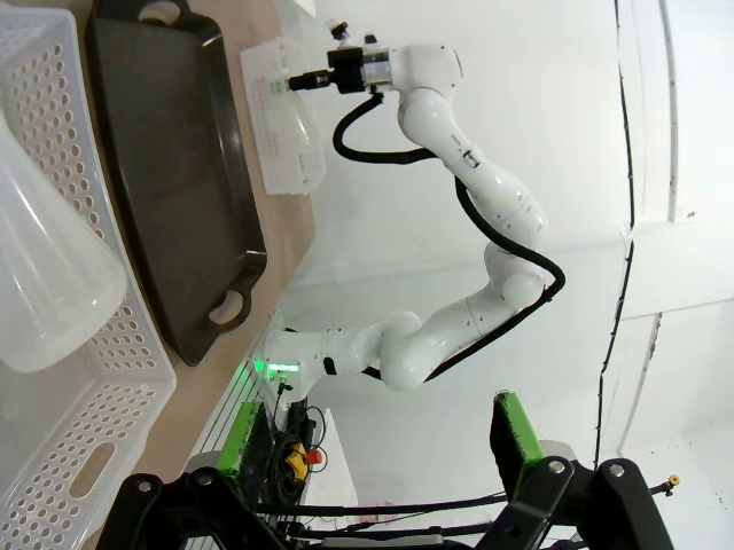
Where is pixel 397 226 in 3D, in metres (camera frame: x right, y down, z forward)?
(0.127, -0.224, 1.712)

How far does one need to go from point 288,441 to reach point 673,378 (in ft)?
7.080

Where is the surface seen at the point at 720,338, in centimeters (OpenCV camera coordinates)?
(202.5, 33.4, 173.9)

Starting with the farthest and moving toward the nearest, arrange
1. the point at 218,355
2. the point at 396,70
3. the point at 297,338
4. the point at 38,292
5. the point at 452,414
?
the point at 452,414 → the point at 297,338 → the point at 396,70 → the point at 218,355 → the point at 38,292

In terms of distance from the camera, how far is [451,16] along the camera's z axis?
131.6cm

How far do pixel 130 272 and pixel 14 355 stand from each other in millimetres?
105

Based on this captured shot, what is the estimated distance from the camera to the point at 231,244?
58.1cm

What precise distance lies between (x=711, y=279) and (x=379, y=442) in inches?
79.18

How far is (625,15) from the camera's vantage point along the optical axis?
46.39 inches

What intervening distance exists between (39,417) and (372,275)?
5.315ft

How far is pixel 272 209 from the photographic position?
770 millimetres

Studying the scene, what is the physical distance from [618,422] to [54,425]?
262.2 centimetres

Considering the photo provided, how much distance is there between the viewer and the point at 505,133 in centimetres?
148.3

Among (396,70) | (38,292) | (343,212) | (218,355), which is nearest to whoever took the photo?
(38,292)

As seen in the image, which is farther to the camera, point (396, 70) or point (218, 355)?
point (396, 70)

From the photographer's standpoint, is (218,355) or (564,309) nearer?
(218,355)

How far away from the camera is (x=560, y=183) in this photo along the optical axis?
60.43 inches

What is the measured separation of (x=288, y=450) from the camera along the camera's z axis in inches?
40.35

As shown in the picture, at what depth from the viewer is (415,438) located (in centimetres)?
218.2

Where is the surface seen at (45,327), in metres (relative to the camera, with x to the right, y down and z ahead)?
(-0.177, 0.026, 0.180)

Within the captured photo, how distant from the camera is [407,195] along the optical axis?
1650 millimetres

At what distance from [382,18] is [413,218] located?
81.3 centimetres

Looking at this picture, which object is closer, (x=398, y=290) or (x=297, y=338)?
(x=297, y=338)
